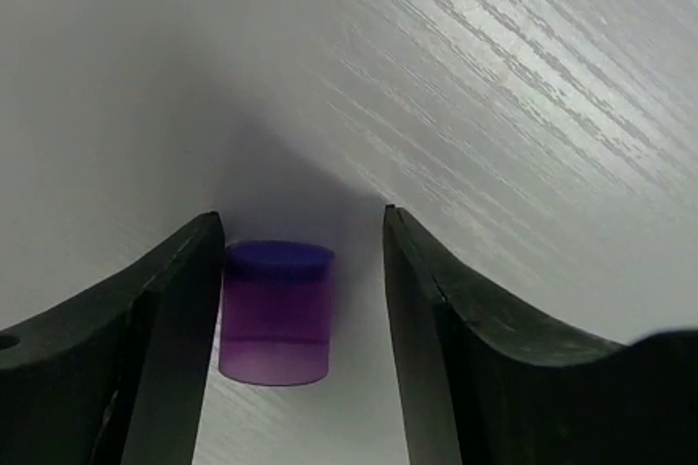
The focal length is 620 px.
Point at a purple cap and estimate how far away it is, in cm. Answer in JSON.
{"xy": [277, 280], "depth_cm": 13.7}
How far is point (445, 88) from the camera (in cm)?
14.4
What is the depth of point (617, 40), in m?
0.145
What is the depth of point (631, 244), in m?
0.156
